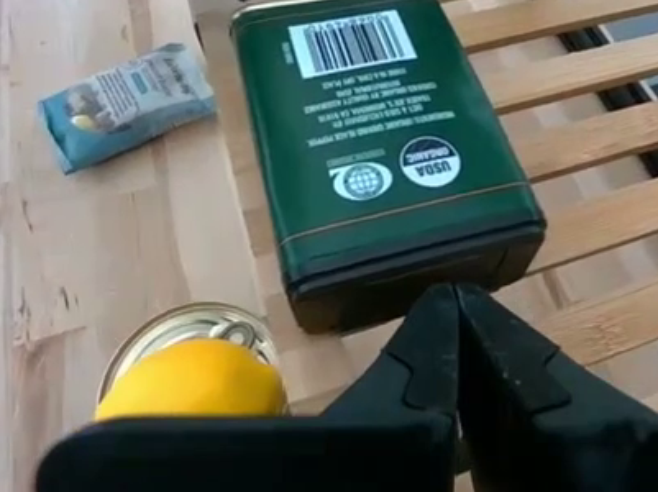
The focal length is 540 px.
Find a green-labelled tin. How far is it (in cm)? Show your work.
Pixel: (406, 207)
Endpoints: (263, 175), (499, 126)
Span in pixels = sqrt((499 - 263)^2 + (175 - 126)^2) = 241 px
Real span: about 5.5 cm
Depth = focal length * real span / span in pixels = 540 * 5.5 / 241 = 12.3 cm
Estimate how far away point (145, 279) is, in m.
0.316
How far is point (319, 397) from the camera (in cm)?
12.2
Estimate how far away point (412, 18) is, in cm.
14.0
